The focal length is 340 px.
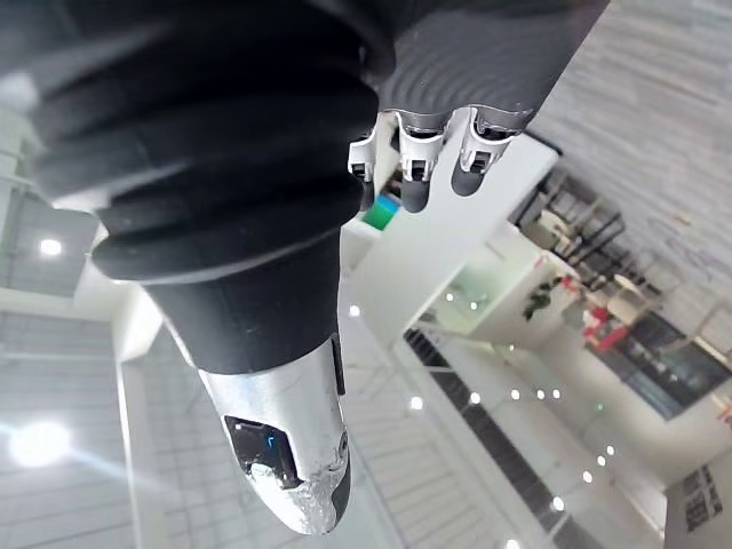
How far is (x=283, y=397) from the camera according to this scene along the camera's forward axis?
0.232 feet

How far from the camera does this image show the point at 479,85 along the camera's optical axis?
0.062 meters

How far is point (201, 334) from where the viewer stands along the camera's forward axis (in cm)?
6.4

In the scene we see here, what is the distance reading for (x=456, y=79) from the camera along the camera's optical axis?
0.060m

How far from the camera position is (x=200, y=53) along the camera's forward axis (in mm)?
42

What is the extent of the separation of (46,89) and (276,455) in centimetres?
7.5

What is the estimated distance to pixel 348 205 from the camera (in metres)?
0.061

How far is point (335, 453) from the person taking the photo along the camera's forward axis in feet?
0.288

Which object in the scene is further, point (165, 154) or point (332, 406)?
point (332, 406)

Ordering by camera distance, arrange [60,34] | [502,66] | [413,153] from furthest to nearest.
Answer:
[413,153], [502,66], [60,34]

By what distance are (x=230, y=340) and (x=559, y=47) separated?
3.29 inches

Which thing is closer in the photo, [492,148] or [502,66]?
[502,66]

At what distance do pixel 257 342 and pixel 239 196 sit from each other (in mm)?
26

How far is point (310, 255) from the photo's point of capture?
6.1 cm

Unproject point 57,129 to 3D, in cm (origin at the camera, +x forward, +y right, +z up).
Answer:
(4.5, -3.9, 2.0)

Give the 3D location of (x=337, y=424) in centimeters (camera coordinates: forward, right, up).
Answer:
(8.5, -0.4, -3.4)

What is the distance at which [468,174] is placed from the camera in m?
0.180

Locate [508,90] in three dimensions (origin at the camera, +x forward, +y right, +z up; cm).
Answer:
(6.8, 3.0, 3.8)

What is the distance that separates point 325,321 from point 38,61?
0.053m

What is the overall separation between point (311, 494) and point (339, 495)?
0.033ft

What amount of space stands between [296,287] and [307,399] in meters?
0.027

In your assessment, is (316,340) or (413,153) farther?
(413,153)

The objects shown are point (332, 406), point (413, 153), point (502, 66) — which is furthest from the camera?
point (413, 153)
